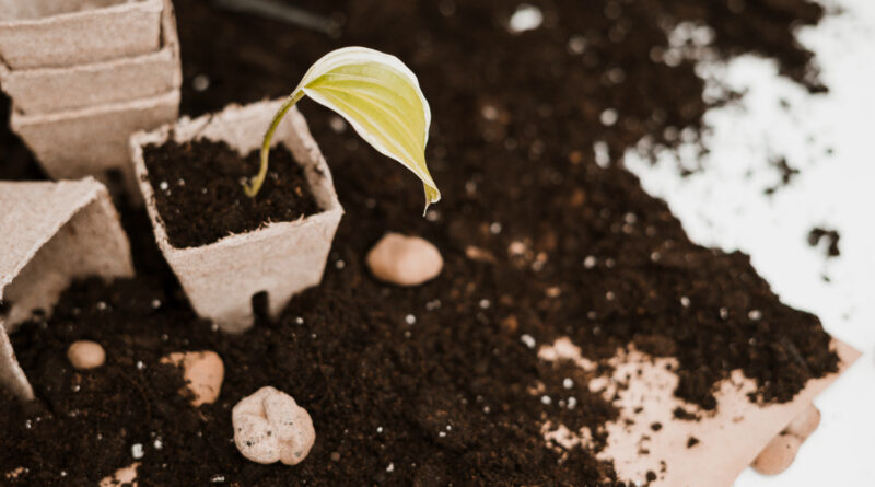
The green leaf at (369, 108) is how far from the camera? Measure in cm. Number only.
34.9
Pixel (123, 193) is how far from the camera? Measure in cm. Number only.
45.8
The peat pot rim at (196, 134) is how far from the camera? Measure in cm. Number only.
41.5
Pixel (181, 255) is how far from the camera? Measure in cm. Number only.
37.8
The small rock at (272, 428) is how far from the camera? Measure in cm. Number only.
38.9
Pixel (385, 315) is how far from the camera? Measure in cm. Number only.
43.6
